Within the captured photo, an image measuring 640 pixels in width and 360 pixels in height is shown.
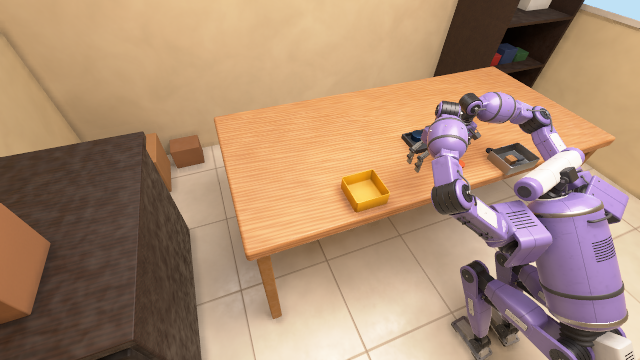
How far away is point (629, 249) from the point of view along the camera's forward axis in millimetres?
1971

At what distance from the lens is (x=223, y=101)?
2.349 metres

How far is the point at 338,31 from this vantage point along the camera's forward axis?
7.537 feet

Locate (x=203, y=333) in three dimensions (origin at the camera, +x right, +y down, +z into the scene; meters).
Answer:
(-0.624, 0.822, 1.541)

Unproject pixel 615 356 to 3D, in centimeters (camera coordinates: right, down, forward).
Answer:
(97.8, 58.4, 95.2)

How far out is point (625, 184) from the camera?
234.6cm

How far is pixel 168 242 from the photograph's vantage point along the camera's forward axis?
4.628ft

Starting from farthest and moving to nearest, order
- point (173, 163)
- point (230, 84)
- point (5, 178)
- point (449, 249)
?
point (173, 163), point (230, 84), point (449, 249), point (5, 178)

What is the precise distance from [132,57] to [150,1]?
1.255 feet

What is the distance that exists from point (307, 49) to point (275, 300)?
6.130ft

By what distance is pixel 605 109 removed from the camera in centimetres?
234.7

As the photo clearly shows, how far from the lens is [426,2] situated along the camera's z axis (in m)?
2.402

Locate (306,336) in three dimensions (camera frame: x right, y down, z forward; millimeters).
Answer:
(-72, 840, 1544)

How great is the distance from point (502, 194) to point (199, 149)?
245.7cm

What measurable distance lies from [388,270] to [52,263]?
1.600 meters

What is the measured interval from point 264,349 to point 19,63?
2.154m

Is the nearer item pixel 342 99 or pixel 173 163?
pixel 342 99

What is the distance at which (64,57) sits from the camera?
1775 mm

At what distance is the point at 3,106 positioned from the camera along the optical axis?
4.818 ft

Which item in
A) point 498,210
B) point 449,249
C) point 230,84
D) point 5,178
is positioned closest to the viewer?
point 498,210

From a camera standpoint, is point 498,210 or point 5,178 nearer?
point 498,210

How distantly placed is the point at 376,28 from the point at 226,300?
2325 mm

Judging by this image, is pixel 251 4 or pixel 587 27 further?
pixel 587 27
